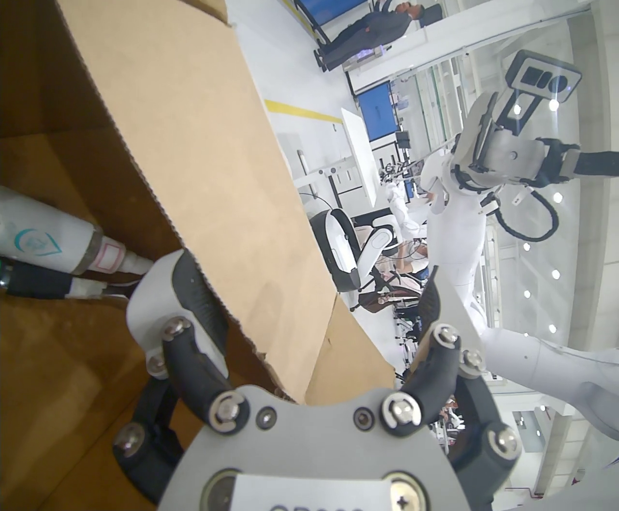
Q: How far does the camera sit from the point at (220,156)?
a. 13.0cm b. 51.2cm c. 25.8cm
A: a.
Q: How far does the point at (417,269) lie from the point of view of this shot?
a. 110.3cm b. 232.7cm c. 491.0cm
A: b.
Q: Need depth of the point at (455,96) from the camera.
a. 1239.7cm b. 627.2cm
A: b.
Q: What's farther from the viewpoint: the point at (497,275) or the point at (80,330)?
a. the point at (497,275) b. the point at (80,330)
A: a.
